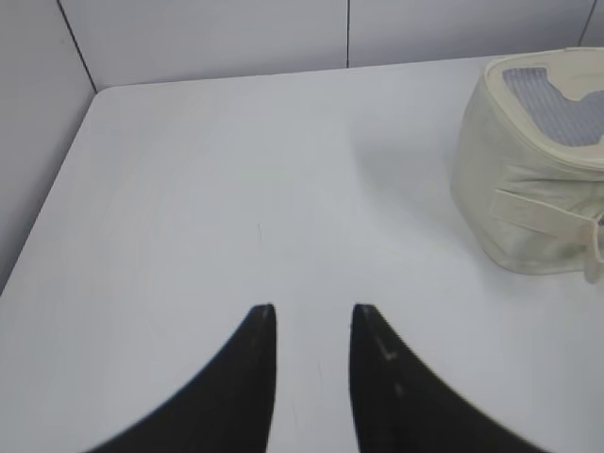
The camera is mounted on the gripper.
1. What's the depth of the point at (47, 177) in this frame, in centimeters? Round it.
The depth is 57 centimeters.
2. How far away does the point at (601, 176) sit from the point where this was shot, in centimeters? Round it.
About 34 centimeters.
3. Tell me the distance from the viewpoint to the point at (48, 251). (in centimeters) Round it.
It's about 47 centimeters away.
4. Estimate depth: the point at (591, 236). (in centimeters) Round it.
37 centimeters or so.
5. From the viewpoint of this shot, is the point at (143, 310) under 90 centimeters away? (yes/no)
yes
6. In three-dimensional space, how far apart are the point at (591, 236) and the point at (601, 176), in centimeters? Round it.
~6 centimeters
